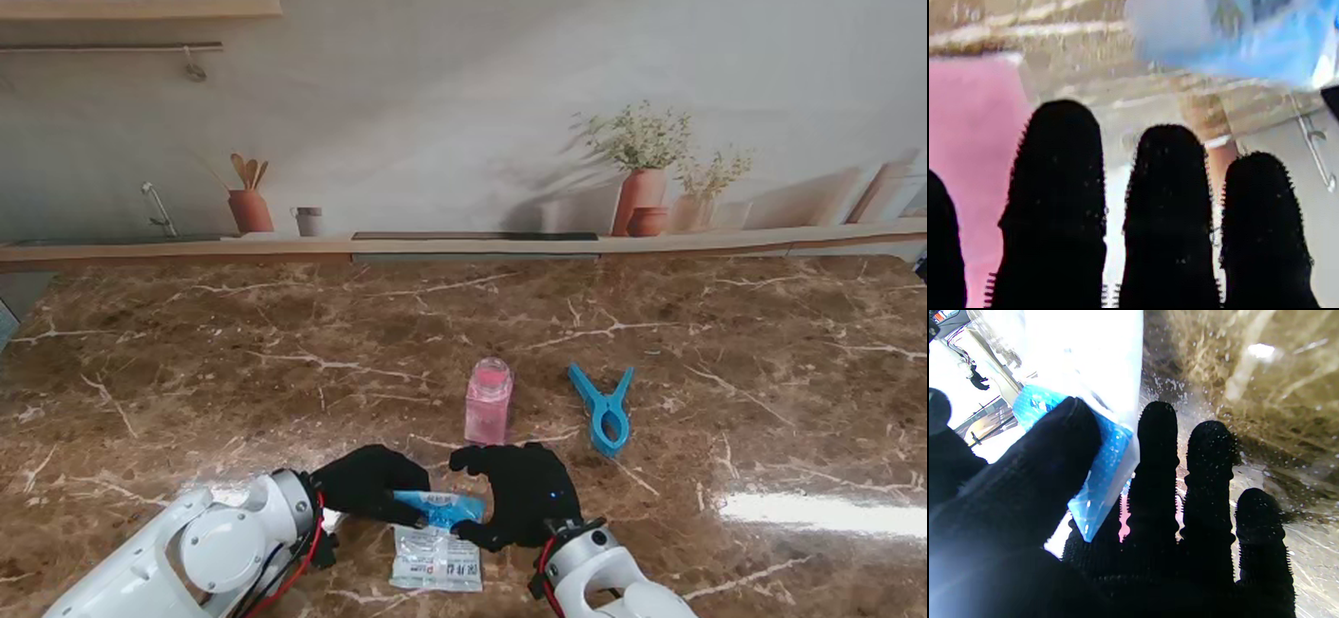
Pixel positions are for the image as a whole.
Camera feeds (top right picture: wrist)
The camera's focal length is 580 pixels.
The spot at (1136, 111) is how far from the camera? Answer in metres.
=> 0.396 m
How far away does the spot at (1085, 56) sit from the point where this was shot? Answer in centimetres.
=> 25.8 cm
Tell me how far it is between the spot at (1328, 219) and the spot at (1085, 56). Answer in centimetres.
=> 68.0 cm
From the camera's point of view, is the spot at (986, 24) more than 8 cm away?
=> Yes
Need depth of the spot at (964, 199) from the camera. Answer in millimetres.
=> 192 mm
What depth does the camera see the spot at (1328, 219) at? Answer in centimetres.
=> 84.5 cm
